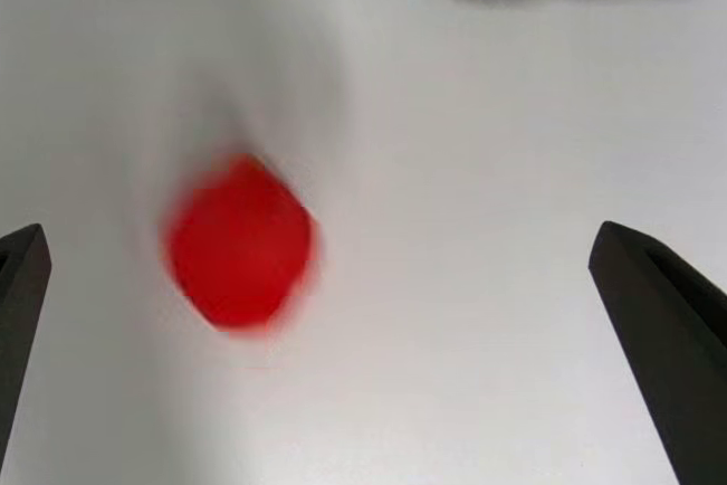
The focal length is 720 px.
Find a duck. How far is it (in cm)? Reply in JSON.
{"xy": [239, 243], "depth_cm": 19.5}
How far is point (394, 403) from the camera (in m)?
0.236
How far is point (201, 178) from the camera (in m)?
0.229
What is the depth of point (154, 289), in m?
0.226
